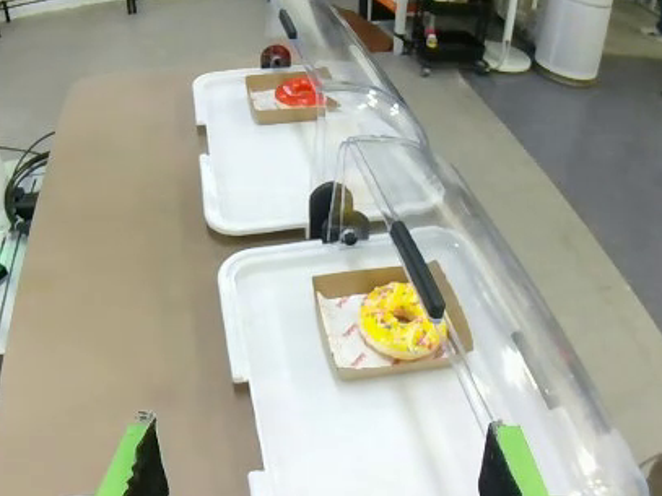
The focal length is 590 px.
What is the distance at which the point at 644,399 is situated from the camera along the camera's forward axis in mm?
1599

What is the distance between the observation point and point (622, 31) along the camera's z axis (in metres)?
4.094

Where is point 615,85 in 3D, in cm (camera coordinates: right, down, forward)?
(175.1, -99.9, 325.2)

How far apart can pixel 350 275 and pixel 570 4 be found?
2.987m

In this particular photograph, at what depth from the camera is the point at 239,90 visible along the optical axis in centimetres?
101.5

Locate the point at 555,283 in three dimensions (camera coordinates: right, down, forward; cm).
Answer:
(78.0, 11.9, 195.4)

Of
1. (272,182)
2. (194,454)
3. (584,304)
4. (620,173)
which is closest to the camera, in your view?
(194,454)

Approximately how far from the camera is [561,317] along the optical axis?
6.012 feet

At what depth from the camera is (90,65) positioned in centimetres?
305.7

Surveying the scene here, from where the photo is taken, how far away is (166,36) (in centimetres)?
336.7

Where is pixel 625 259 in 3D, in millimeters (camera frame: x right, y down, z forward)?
(1125, 36, 2069)

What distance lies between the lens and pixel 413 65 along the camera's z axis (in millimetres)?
3204

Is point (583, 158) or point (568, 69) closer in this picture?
point (583, 158)

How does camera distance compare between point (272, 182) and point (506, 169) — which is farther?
point (506, 169)

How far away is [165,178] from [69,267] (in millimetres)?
210

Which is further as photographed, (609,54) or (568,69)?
(609,54)

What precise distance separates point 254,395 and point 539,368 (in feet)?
0.902

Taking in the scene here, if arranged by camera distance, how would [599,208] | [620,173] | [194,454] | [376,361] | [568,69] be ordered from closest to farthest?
[194,454] < [376,361] < [599,208] < [620,173] < [568,69]

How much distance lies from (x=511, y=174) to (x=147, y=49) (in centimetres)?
216.3

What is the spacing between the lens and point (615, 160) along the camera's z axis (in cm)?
260.4

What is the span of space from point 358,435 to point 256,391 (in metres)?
0.106

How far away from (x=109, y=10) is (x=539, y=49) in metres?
2.885

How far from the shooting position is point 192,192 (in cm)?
80.5
